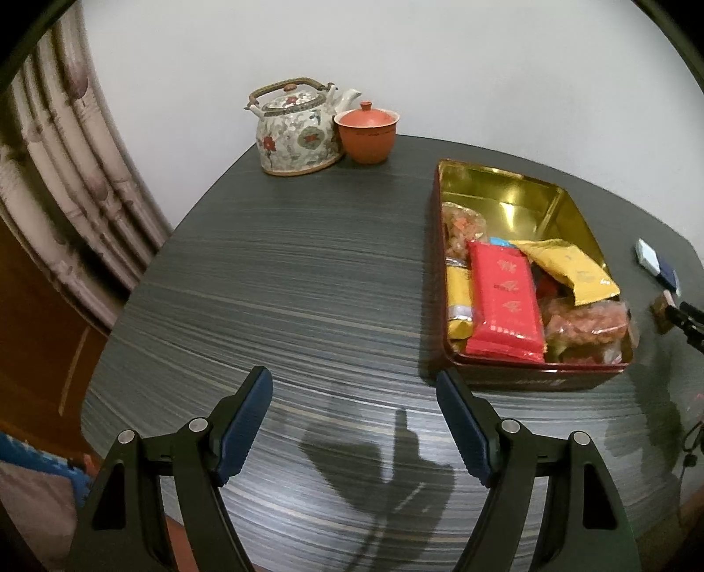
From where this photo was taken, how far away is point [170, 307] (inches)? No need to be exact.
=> It's about 9 in away.
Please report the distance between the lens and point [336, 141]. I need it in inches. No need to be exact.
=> It's roughly 13 in from the lens.
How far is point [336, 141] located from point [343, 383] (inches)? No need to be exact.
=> Estimated: 13 in.
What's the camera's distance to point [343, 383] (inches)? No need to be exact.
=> 7 in or so.
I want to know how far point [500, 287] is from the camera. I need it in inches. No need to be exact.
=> Looks like 7 in.
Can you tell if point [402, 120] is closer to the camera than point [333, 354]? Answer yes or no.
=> No
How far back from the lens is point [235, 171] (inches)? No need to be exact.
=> It's about 15 in away.
